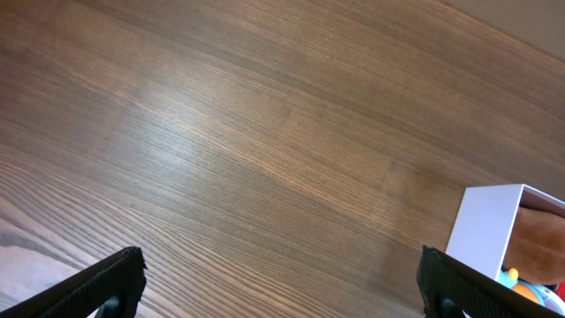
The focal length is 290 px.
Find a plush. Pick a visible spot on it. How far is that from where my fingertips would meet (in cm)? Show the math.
Where the fingertips would meet: at (280, 261), depth ≈ 9.5 cm
Plush: at (534, 256), depth ≈ 33.7 cm
Ahead = object depth − fingertip depth = 33.7 − 9.5 = 24.2 cm
Right of the fingertips ≈ 30.0 cm
Down from the fingertips ≈ 8.1 cm
Straight-line distance = √(ahead² + right² + down²) = √(24.2² + 30.0² + 8.1²) = 39.4 cm
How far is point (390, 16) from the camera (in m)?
0.456
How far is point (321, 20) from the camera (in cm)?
44.3
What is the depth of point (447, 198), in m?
0.415
